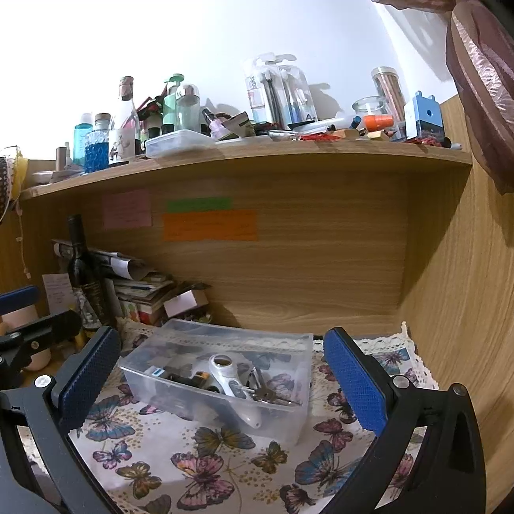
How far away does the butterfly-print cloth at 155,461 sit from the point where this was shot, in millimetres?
216 mm

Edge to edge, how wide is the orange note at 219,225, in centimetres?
6.0 cm

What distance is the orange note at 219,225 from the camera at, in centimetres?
49.9 cm

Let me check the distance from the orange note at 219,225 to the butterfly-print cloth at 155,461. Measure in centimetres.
43.2 cm

